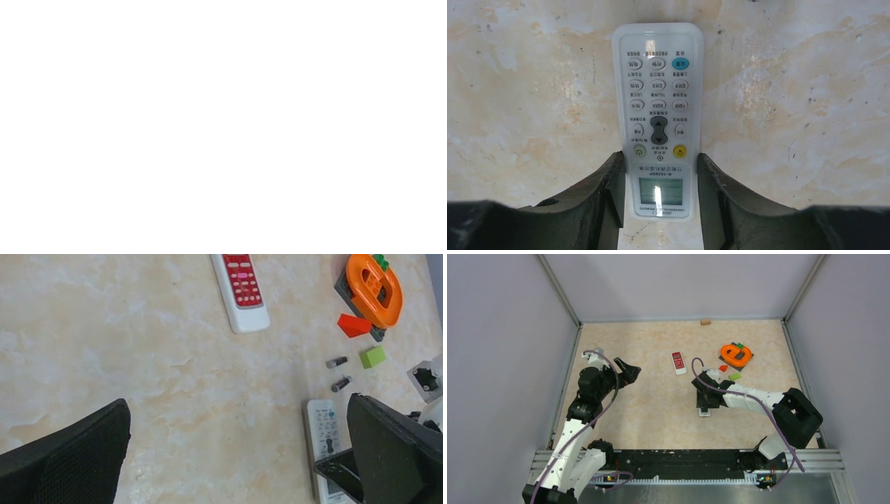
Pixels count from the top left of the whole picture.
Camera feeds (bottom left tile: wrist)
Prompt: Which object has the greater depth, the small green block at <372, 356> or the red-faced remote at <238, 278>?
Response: the small green block

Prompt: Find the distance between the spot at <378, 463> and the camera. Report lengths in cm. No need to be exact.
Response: 12 centimetres

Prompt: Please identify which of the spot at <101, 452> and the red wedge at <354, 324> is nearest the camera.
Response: the spot at <101, 452>

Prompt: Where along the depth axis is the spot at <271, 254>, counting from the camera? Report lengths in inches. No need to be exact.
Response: 20 inches

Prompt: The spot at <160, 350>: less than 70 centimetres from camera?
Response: yep

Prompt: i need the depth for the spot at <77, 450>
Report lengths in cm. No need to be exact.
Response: 10 centimetres

